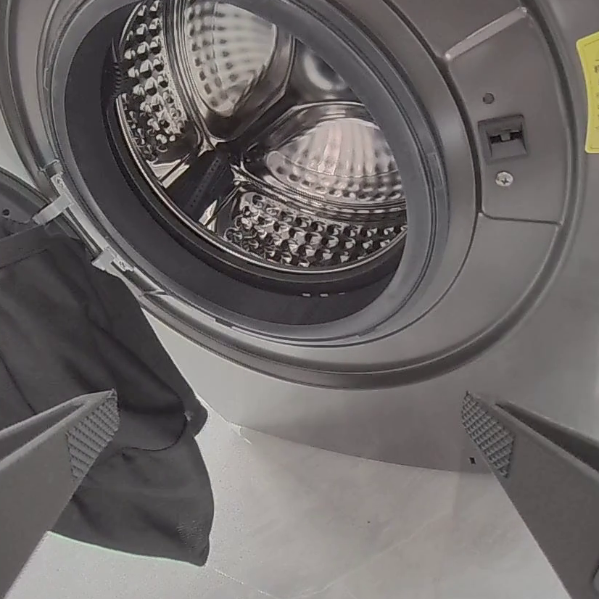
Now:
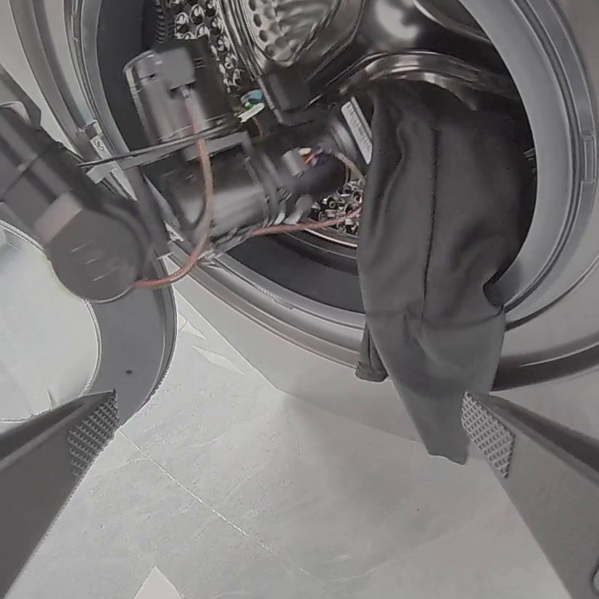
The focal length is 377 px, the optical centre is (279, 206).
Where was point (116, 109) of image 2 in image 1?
[77, 150]
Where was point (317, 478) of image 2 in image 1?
[269, 502]
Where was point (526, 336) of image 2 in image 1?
[430, 330]
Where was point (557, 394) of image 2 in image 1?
[468, 383]
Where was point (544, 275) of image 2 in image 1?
[424, 272]
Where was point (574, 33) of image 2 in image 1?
[411, 82]
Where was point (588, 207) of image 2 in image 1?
[446, 210]
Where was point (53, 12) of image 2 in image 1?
[26, 66]
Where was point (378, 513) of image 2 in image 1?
[330, 528]
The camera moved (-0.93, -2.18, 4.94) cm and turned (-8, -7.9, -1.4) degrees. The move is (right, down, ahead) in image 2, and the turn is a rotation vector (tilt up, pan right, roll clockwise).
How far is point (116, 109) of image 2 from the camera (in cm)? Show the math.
Same point in image 1: (77, 150)
Lens distortion: too large to triangulate
Depth ≈ 27.3 cm
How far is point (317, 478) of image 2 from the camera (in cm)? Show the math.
Same point in image 1: (269, 502)
Lens distortion: too large to triangulate
Depth ≈ 42.8 cm
